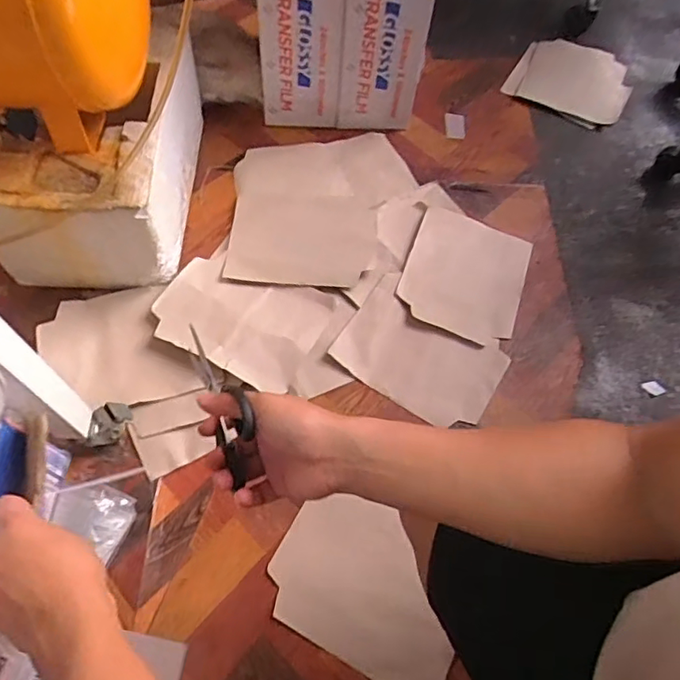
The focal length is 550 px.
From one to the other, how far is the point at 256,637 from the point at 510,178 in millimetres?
978

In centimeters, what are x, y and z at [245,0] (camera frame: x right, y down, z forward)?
(-22.8, -81.9, 133.4)

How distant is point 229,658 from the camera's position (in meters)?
0.702

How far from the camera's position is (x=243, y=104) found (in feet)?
3.937

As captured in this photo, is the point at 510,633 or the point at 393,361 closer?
the point at 510,633

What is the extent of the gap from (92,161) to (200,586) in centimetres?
63.0

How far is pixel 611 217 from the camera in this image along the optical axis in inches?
44.82

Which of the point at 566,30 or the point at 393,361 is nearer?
the point at 393,361

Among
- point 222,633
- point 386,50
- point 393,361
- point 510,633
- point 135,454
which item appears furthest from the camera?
point 386,50

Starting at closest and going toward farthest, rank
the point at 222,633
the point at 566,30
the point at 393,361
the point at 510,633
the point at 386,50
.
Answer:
the point at 510,633 < the point at 222,633 < the point at 393,361 < the point at 386,50 < the point at 566,30

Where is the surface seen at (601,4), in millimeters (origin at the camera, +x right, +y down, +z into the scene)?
(640, -820, 1352)

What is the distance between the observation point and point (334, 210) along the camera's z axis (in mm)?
1069

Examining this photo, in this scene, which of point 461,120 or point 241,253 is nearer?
point 241,253

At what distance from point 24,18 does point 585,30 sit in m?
1.249

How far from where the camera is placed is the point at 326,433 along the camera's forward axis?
41.9 cm

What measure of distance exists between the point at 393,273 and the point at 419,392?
231 mm

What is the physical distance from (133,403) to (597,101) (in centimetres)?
120.4

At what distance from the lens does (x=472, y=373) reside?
93.6cm

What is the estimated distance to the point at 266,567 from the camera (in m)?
0.766

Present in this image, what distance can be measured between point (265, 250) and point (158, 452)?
15.85 inches

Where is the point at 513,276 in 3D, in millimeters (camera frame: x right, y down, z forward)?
(326, -120, 1037)

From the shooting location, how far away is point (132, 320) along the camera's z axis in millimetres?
941

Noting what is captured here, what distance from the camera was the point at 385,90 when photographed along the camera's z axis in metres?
1.132
